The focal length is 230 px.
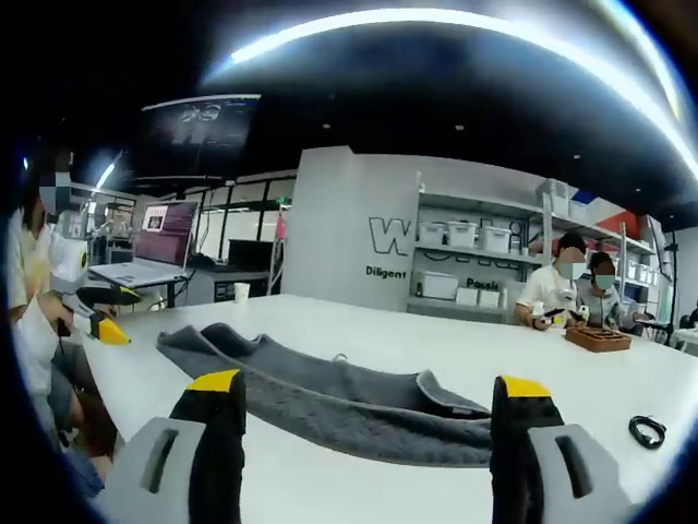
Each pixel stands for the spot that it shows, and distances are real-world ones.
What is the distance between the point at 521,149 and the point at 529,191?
26.22 inches

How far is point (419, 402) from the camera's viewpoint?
0.335 meters

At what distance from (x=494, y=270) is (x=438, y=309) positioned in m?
0.907

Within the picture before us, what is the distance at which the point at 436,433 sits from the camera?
24.2 centimetres

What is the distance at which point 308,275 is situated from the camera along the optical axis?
3.048 meters

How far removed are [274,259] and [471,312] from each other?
2588 millimetres

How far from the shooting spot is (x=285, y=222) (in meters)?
3.058

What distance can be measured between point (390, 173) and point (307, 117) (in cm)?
136.4

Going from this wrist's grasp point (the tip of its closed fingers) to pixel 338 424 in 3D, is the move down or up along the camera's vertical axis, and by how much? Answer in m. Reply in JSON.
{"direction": "down", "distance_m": 0.147}

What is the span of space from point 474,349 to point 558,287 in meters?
0.965

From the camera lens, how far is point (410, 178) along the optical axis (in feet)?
9.399

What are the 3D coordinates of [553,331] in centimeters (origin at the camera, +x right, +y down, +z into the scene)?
(104.9, 31.9, 91.3)

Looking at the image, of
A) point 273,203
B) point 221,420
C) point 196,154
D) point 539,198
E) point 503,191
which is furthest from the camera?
point 273,203

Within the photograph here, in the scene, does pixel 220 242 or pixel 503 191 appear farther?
pixel 220 242

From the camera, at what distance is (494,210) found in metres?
2.354

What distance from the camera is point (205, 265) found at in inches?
91.89

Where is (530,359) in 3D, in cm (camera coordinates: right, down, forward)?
(52.8, 27.1, 54.5)

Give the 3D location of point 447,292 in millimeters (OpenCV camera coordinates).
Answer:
(930, 205, 2381)

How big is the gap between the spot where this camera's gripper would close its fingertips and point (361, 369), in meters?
0.350

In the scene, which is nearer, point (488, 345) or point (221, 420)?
point (221, 420)

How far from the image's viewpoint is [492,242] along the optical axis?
2040 mm

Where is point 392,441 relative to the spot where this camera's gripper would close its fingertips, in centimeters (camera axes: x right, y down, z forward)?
(2.7, 15.7, 10.6)

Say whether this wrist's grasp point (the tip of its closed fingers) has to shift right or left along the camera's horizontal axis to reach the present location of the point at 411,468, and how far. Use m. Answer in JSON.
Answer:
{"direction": "right", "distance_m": 0.047}

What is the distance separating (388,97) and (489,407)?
2.668 metres

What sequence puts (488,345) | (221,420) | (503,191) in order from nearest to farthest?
(221,420)
(488,345)
(503,191)

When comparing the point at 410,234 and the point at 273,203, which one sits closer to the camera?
the point at 410,234

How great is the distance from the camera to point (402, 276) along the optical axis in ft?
9.478
